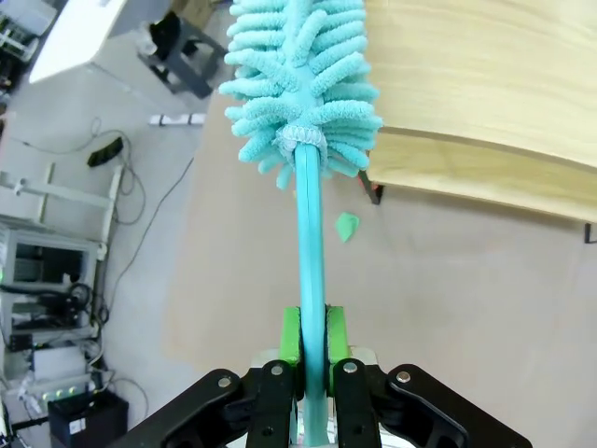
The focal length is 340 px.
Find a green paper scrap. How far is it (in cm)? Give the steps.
Position in the image: (347, 224)
Edges: (339, 235), (354, 214)
Size in the image = sqrt((354 - 339)^2 + (235 - 214)^2) = 26 px
True size ≈ 4.3 cm
Depth = focal length * true size / size in the image = 340 * 4.3 / 26 = 56.2 cm
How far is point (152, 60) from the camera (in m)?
1.449
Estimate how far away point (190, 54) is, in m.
1.716
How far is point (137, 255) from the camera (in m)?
1.776
